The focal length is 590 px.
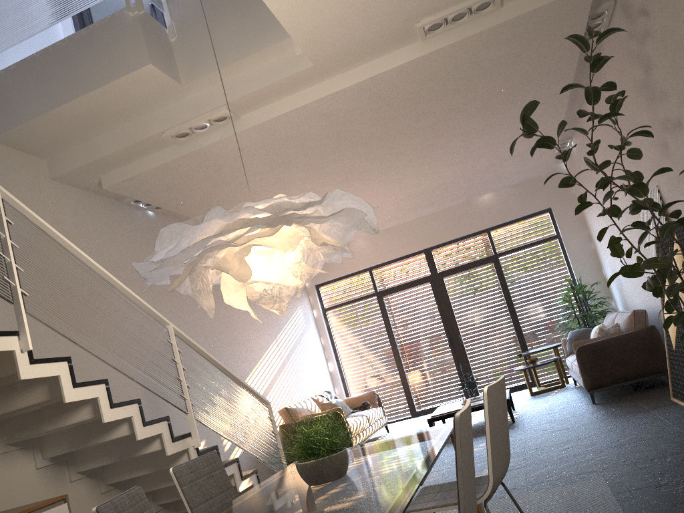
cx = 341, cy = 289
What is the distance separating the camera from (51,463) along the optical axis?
441cm

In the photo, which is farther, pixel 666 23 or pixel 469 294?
pixel 469 294

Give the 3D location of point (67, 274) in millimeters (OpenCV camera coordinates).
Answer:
(-1771, -92, 3820)

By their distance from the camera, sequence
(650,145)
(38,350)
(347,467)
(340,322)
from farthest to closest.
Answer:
(340,322) → (650,145) → (38,350) → (347,467)

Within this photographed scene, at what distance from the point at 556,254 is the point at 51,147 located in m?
8.18

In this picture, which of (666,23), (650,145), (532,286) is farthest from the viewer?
(532,286)

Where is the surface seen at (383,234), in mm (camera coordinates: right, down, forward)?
(783, -1018, 11098)

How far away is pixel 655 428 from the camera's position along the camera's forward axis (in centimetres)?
488

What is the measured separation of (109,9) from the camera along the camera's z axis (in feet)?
20.8

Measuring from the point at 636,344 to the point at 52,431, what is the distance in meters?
5.98

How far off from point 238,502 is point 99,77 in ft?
11.5

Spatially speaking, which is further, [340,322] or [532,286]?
[340,322]

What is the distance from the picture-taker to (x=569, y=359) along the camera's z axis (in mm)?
8479

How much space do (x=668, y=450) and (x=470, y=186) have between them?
5.96 m

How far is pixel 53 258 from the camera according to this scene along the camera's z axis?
12.3 ft

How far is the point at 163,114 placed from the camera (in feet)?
16.7

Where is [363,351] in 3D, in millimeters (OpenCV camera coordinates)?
(401, 1180, 11259)

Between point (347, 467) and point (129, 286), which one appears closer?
point (347, 467)

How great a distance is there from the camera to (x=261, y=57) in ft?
15.7

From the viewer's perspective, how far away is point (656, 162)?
5.38 m

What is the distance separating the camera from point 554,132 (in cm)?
788

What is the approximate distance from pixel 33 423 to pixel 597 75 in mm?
6312

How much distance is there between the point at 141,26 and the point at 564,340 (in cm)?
715
